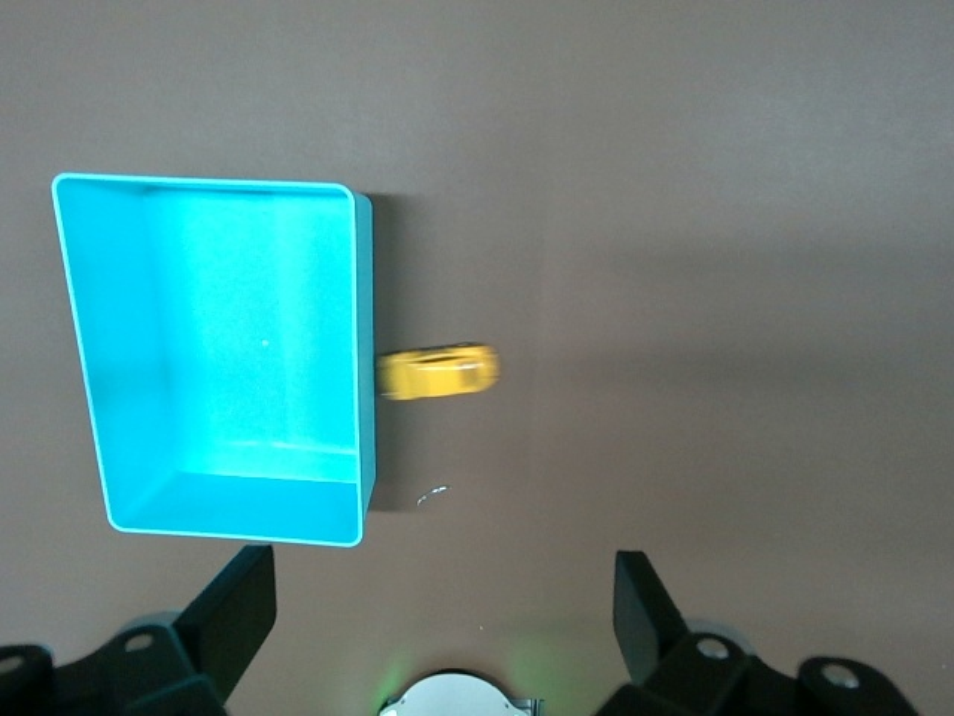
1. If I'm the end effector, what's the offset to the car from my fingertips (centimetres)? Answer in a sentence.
Getting the fingertips onto the car requires moving 3.3 centimetres left, 1.8 centimetres up and 41.4 centimetres forward.
